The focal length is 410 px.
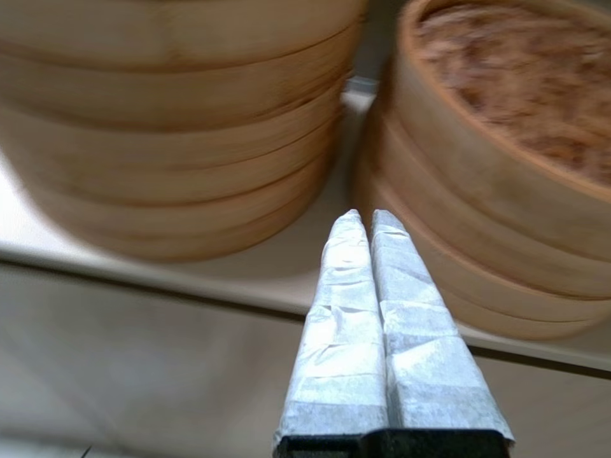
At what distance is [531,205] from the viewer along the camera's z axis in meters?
0.225

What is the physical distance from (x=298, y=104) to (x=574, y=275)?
0.206 meters

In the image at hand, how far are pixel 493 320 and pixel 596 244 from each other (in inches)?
4.04

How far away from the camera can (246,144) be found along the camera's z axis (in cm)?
24.0

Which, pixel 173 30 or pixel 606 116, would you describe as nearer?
pixel 173 30

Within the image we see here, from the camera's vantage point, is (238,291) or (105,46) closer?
(105,46)

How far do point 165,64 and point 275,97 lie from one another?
0.061 meters

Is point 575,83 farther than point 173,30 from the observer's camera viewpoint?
Yes

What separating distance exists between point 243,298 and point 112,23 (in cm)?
19.8

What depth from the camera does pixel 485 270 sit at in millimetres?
275

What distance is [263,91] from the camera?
0.217m

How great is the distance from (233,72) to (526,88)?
195mm

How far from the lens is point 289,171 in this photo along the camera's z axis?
0.284 metres

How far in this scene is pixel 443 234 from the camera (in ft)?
0.912

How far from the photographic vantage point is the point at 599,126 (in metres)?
0.255

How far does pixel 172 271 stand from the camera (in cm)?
31.0

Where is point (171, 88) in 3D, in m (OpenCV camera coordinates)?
(-0.061, -0.065, 0.193)

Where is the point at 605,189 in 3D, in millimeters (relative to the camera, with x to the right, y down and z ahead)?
(159, -21, 205)

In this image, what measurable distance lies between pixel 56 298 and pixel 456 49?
37.1 cm

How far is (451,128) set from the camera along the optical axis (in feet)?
0.779

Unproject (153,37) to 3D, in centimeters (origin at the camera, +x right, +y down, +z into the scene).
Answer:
(-6.1, -7.8, 17.1)
